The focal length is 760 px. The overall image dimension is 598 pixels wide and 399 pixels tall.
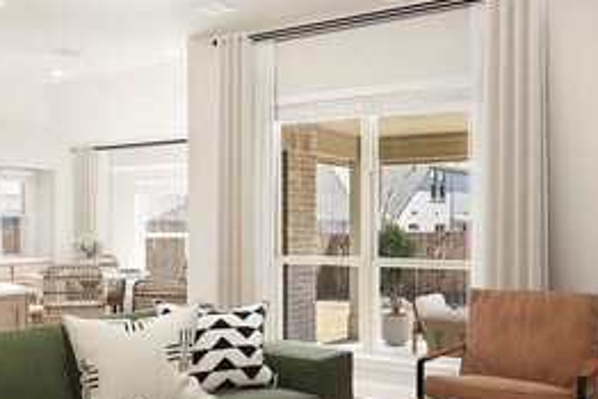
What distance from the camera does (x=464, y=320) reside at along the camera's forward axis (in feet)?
15.3

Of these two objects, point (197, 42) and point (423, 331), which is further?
point (197, 42)

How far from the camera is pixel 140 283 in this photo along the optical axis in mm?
7624

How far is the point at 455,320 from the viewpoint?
468cm

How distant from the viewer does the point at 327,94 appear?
212 inches

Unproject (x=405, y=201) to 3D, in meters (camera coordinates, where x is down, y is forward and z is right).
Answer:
(0.02, 5.25, 0.73)

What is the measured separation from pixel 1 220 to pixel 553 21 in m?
6.58

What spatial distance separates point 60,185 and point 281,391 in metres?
6.21

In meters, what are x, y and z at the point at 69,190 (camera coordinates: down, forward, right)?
(-0.10, 9.07, -2.78)

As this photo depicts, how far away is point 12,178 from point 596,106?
6730 millimetres

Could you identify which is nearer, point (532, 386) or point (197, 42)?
point (532, 386)

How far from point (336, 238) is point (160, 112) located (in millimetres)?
3217

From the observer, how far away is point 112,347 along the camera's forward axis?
9.85 ft

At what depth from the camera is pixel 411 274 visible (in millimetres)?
5213

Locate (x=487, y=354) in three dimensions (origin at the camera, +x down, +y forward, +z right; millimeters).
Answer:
(807, 3916, 972)

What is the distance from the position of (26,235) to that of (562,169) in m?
6.62

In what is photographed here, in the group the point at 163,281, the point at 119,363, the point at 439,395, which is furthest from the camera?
the point at 163,281

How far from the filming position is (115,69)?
24.3 feet

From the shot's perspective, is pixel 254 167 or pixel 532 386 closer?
pixel 532 386

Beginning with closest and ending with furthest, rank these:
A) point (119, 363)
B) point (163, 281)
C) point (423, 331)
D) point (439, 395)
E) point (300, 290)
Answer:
point (119, 363) → point (439, 395) → point (423, 331) → point (300, 290) → point (163, 281)

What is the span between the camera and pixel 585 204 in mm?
4376

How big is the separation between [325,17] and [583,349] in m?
2.89

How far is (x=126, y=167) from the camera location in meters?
8.94
